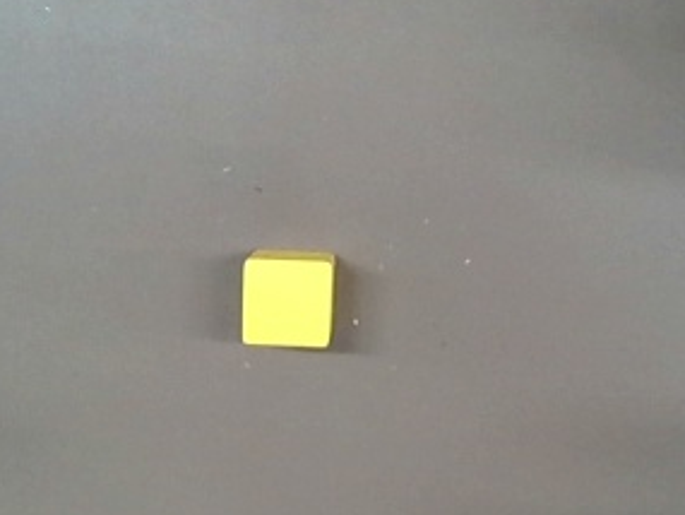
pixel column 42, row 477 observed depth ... 59.4 cm
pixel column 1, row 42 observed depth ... 56.3 cm
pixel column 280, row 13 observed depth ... 55.3 cm
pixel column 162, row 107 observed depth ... 56.3 cm
